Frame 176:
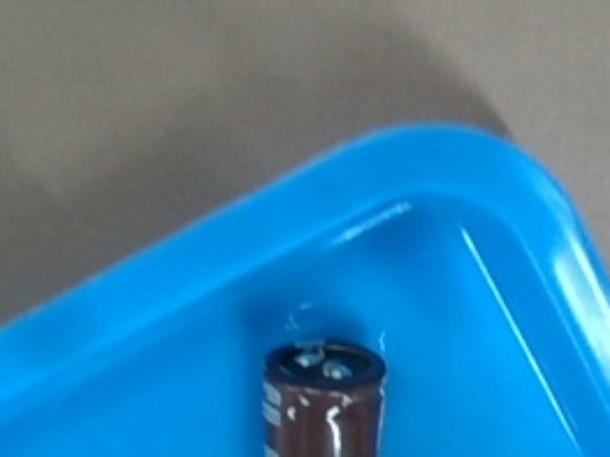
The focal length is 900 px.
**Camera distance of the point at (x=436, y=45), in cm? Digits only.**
21.1

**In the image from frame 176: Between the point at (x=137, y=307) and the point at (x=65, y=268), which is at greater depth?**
point at (x=65, y=268)

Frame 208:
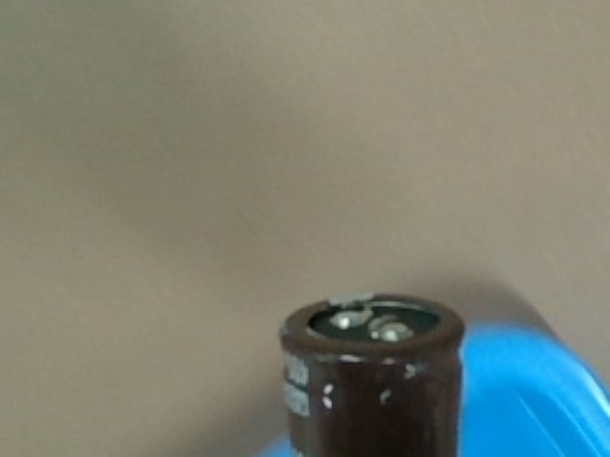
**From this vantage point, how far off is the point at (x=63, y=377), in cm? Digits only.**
30.7

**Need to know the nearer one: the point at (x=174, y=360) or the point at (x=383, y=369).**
point at (x=383, y=369)

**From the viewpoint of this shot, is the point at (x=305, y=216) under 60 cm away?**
yes

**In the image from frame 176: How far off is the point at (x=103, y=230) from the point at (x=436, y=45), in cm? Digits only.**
9.3

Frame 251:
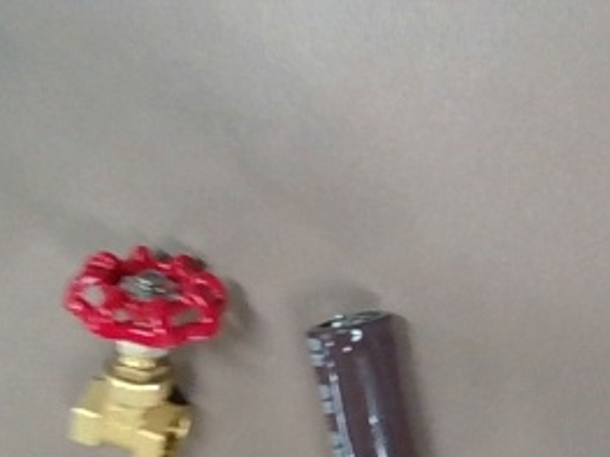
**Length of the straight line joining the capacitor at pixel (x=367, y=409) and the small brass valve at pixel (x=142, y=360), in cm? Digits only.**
7.9

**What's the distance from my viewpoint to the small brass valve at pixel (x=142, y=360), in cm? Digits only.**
31.6

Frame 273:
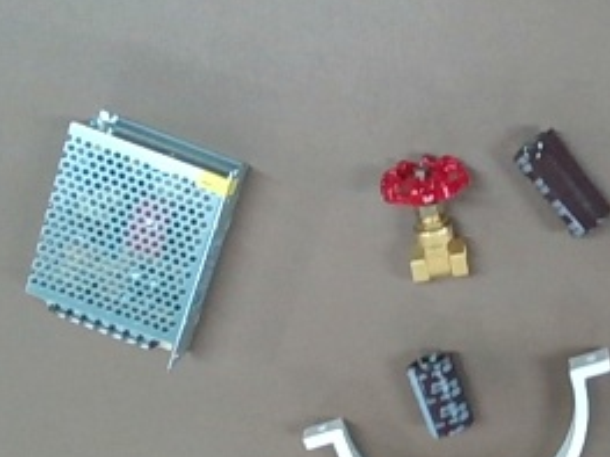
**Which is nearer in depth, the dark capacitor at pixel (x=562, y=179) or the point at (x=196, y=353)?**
dark capacitor at pixel (x=562, y=179)

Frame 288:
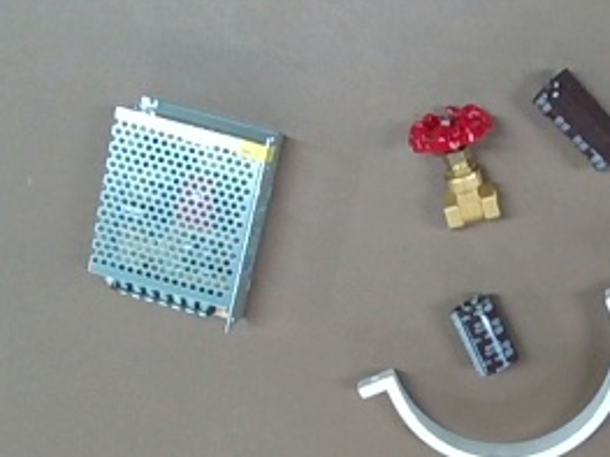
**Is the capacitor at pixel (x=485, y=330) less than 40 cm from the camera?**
no

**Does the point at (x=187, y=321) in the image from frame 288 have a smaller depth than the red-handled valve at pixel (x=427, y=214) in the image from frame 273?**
no

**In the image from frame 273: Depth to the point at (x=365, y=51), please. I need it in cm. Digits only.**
54.5

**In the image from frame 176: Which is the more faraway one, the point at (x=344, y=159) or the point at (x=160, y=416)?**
point at (x=160, y=416)

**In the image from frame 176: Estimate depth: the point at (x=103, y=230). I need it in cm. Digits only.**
22.9

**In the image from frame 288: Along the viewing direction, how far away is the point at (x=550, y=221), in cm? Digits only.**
57.0

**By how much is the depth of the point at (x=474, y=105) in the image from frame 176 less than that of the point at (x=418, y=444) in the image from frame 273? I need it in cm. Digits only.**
36.3

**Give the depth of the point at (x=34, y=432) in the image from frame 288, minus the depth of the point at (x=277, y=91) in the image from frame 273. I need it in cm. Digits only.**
11.6

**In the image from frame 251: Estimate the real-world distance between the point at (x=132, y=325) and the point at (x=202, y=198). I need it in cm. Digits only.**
5.9

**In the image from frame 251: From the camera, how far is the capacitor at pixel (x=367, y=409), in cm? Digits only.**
29.8

